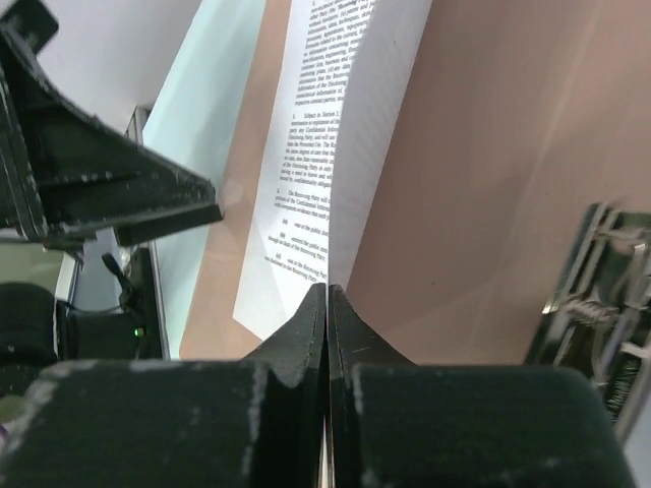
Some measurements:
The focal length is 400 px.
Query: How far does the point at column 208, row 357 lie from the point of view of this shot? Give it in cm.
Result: 30.7
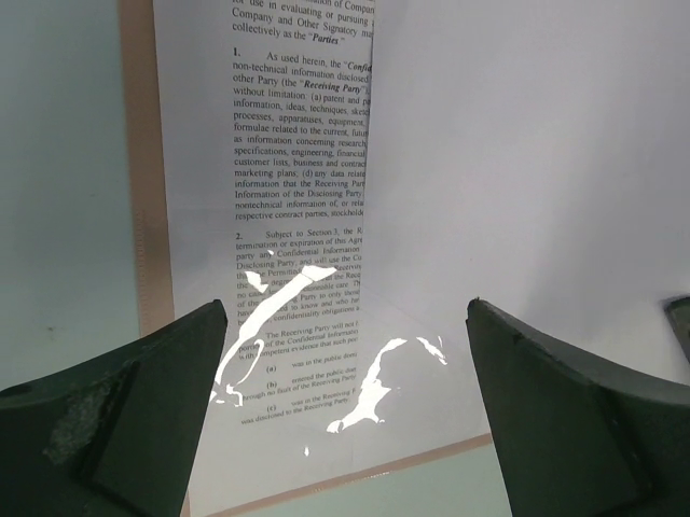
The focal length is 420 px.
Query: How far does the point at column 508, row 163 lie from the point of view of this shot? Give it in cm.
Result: 20.4
